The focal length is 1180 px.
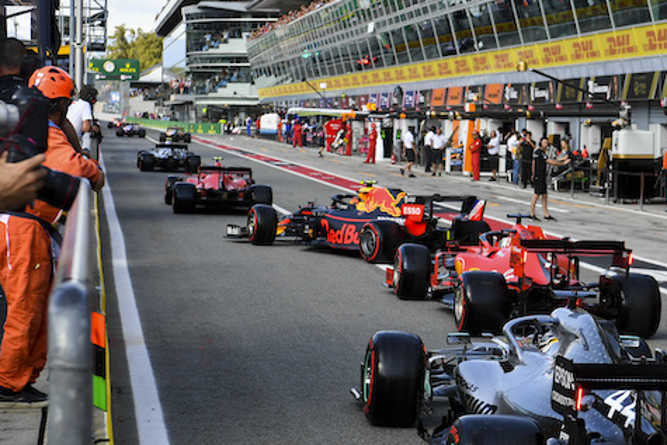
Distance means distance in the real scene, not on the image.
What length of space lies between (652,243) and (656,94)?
55.4ft

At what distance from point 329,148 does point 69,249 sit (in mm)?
63780

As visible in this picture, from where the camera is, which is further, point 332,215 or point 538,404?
point 332,215

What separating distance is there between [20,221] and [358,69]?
6993 centimetres

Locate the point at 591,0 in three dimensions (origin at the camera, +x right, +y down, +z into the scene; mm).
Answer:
(9005, -7743, 40751)

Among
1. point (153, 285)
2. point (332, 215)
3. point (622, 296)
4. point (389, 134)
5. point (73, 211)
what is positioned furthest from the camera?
point (389, 134)

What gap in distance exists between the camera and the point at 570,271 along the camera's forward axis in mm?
11753

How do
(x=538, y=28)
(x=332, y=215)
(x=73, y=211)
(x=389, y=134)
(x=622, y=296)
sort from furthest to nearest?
(x=389, y=134) → (x=538, y=28) → (x=332, y=215) → (x=622, y=296) → (x=73, y=211)

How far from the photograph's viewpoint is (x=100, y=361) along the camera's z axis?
4.46 m

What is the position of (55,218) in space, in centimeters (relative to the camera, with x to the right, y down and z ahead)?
(-174, -2, 752)

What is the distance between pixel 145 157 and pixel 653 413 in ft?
110

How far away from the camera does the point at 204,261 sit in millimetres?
16018

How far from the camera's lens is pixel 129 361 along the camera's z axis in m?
9.35

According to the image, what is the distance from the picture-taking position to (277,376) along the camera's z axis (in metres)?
8.90

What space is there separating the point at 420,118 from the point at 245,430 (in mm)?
48748

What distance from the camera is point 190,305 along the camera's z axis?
12258mm

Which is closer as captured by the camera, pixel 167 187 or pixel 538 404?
pixel 538 404

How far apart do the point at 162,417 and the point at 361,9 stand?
65.5 metres

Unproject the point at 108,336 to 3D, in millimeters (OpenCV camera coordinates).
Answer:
(-1970, 1001, 10461)

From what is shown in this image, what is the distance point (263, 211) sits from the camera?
59.4ft

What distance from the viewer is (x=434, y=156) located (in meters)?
42.6

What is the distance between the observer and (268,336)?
34.8 ft

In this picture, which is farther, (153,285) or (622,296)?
(153,285)
